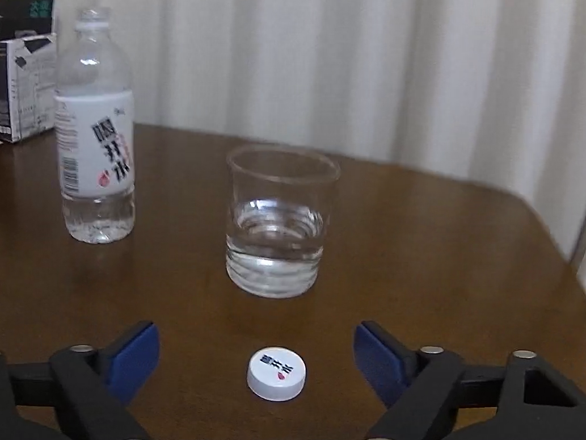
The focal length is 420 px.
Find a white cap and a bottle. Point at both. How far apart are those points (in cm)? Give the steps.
White cap: pixel (277, 373), depth: about 20.2 cm
Bottle: pixel (94, 96), depth: about 26.7 cm
Offset across the image: about 20.3 cm
Depth offset = 26.7 - 20.2 = 6.5 cm
Total distance = sqrt(offset across the image^2 + depth offset^2) = sqrt(20.3^2 + 6.5^2) = 21.3 cm
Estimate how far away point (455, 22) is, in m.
0.50
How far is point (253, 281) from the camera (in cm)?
28.0
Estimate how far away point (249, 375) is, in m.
0.21
